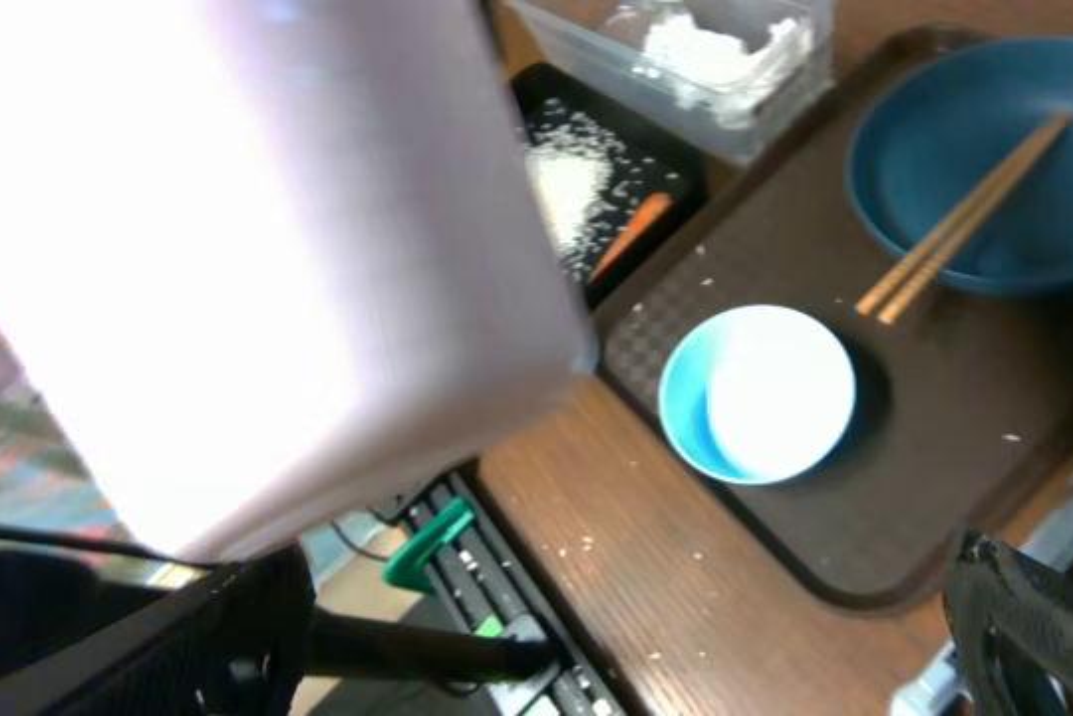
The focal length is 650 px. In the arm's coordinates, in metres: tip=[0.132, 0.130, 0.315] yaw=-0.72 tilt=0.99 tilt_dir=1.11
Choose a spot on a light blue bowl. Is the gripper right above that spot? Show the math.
Light blue bowl: at (758, 390)
Going straight down, the gripper lands at: (826, 681)
Error right in the picture ~ -0.019 m
Error up in the picture ~ 0.182 m
Picture right, in the arm's axes = (cos(yaw), sin(yaw)) = (cos(-0.72), sin(-0.72)) = (0.752, -0.659)
Picture up, in the arm's axes = (-sin(yaw), cos(yaw)) = (0.659, 0.752)
Move = error right * picture right + error up * picture up = -0.019 * (0.752, -0.659) + 0.182 * (0.659, 0.752) = (0.106, 0.149) m
Goal = tip + move = (0.132, 0.130) + (0.106, 0.149) = (0.238, 0.279) m
Distance to move = sqrt(0.106**2 + 0.149**2) = 0.183 m
Lined up (within 0.02 m)? 0.183 >= 0.02, so no
